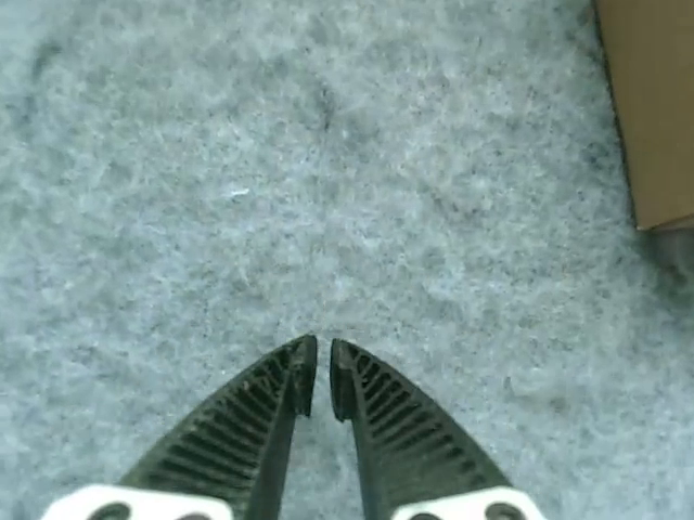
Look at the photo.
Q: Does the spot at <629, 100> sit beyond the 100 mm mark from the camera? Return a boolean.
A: True
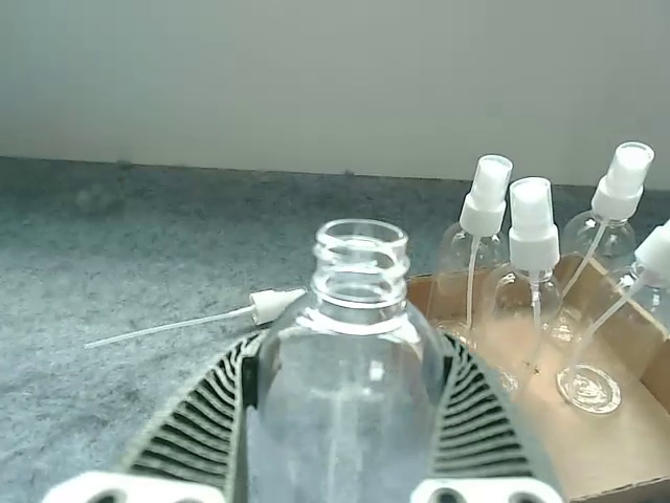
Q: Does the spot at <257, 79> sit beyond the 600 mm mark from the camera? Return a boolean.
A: False
